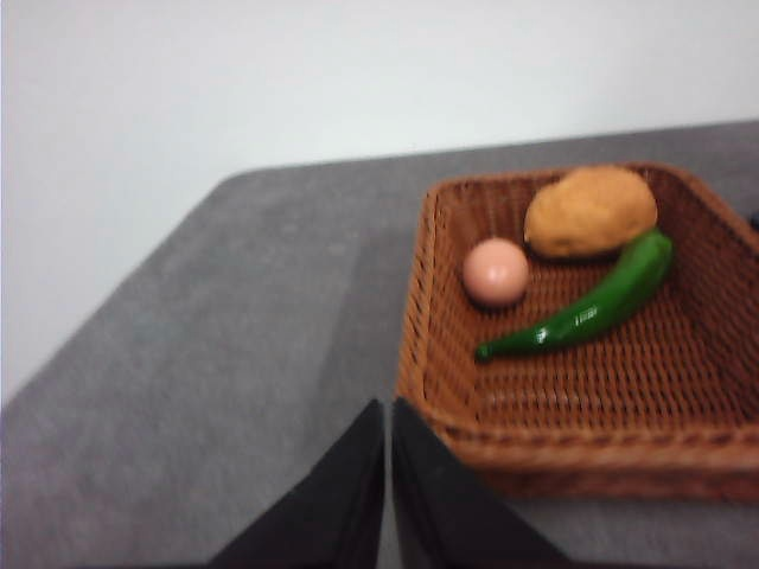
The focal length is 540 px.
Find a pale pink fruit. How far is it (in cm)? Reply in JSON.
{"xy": [497, 270], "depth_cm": 33.9}
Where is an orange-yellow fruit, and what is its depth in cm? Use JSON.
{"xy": [590, 212], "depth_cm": 36.1}
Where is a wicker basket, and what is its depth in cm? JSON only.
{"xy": [441, 392], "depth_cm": 25.1}
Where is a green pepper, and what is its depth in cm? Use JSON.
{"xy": [593, 306], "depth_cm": 31.0}
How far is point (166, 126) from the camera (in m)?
0.714
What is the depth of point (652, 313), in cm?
34.1
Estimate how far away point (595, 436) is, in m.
0.194
